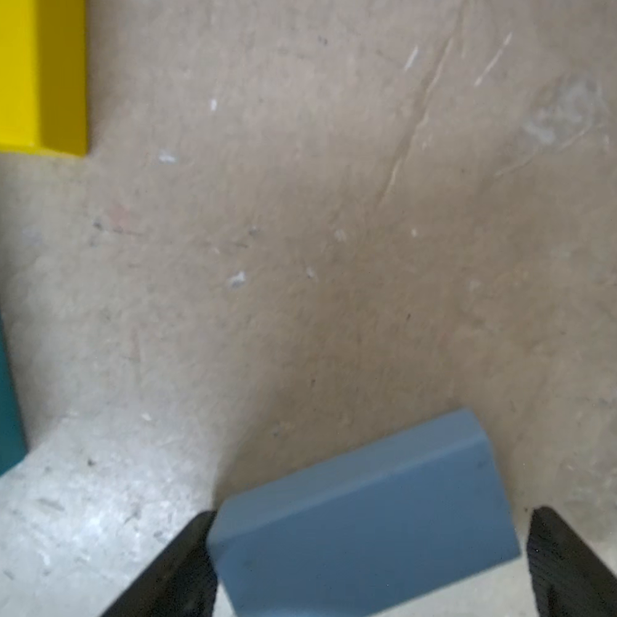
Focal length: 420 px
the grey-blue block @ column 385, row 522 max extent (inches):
2
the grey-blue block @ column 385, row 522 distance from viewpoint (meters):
0.09
